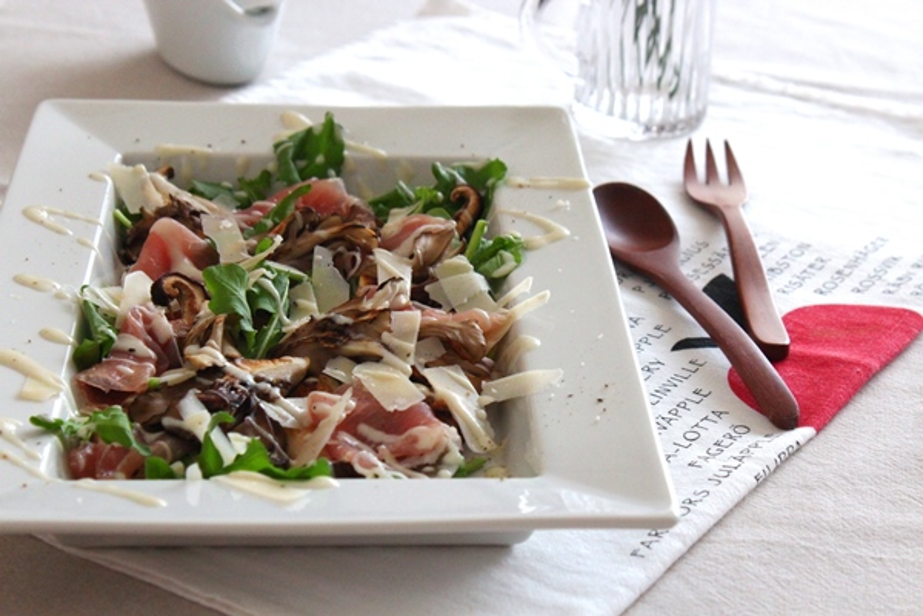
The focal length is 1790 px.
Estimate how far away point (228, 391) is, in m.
0.693
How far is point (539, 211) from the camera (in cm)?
81.9
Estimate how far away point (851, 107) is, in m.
1.072
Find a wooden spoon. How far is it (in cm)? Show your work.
Pixel: (660, 262)
Endpoints: (602, 185), (796, 425)
Apparent size = √((796 - 602)² + (425 - 185)²) = 309 px
Actual size ≈ 15.1 cm
Depth = focal length × actual size / apparent size = 1790 × 15.1 / 309 = 87.5 cm
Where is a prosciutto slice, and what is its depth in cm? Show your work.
Pixel: (389, 435)
Endpoints: (334, 431), (459, 438)
Apparent size = √((459 - 334)² + (438 - 431)²) = 125 px
Actual size ≈ 4.8 cm
Depth = focal length × actual size / apparent size = 1790 × 4.8 / 125 = 68.7 cm
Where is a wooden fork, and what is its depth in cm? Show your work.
Pixel: (739, 248)
Endpoints: (691, 140), (780, 359)
Apparent size = √((780 - 691)² + (359 - 140)²) = 236 px
Actual size ≈ 11.5 cm
Depth = focal length × actual size / apparent size = 1790 × 11.5 / 236 = 87.2 cm
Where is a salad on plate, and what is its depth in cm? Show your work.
Pixel: (299, 327)
Endpoints: (73, 354), (543, 294)
Apparent size = √((543 - 73)² + (354 - 294)²) = 474 px
Actual size ≈ 19.6 cm
Depth = focal length × actual size / apparent size = 1790 × 19.6 / 474 = 74.0 cm
